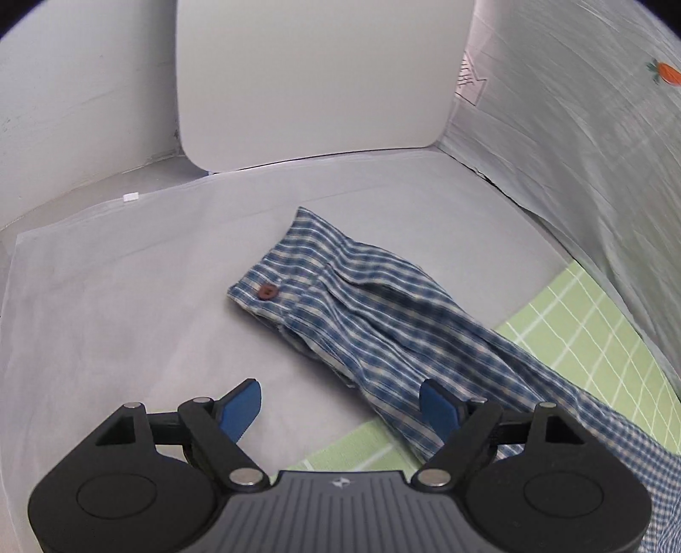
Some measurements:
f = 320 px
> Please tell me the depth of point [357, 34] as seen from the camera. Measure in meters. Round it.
0.24
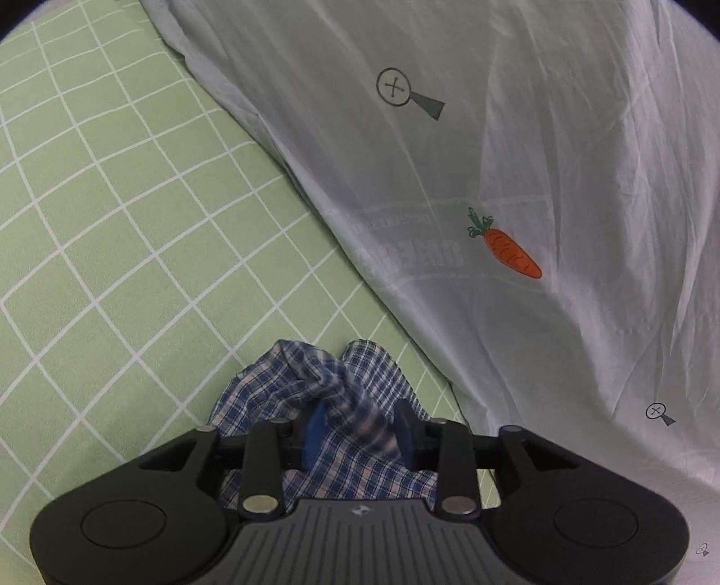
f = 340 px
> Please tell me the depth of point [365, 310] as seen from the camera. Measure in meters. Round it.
0.29
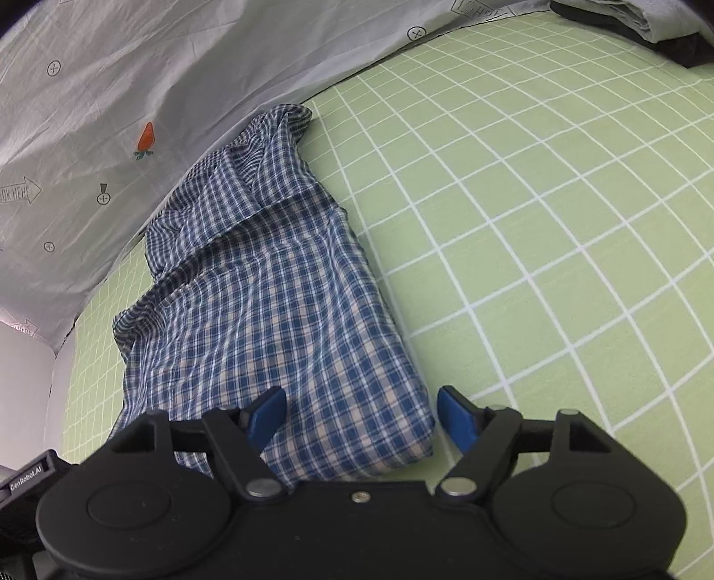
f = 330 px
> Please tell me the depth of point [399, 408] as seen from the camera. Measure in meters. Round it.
0.13
